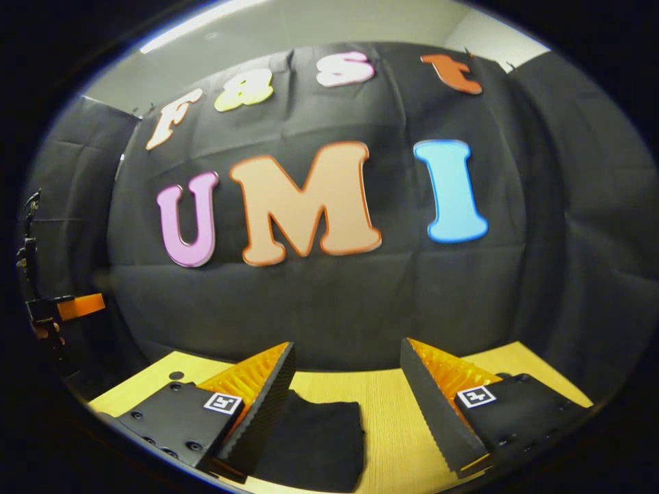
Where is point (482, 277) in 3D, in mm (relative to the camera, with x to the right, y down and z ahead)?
(374, 76, 461)

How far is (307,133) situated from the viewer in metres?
0.541

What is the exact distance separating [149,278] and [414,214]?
872 mm

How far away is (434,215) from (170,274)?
78.3 cm

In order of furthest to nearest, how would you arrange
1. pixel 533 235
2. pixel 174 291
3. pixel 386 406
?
1. pixel 174 291
2. pixel 533 235
3. pixel 386 406

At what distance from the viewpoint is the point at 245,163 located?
21.49 inches

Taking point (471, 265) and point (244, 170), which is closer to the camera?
point (471, 265)

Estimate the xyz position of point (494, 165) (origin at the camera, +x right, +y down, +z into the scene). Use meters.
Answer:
(0.446, -0.272, 0.467)

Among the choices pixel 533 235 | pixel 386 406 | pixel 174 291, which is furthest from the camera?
pixel 174 291

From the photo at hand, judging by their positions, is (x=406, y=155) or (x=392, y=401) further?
(x=406, y=155)

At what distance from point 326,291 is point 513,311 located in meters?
0.519

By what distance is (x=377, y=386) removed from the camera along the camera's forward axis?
40.5cm

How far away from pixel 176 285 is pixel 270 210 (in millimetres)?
415

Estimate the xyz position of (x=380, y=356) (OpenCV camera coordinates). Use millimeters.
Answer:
(128, 310, 498)

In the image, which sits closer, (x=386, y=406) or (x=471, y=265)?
(x=386, y=406)

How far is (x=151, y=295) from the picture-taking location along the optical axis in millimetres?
609

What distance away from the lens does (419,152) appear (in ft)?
1.632

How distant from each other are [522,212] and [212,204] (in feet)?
2.837

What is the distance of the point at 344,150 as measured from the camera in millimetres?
516

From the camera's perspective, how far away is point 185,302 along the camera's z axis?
0.588m

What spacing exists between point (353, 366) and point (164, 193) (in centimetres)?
85.7

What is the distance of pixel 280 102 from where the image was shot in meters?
0.562

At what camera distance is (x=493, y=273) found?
0.456m
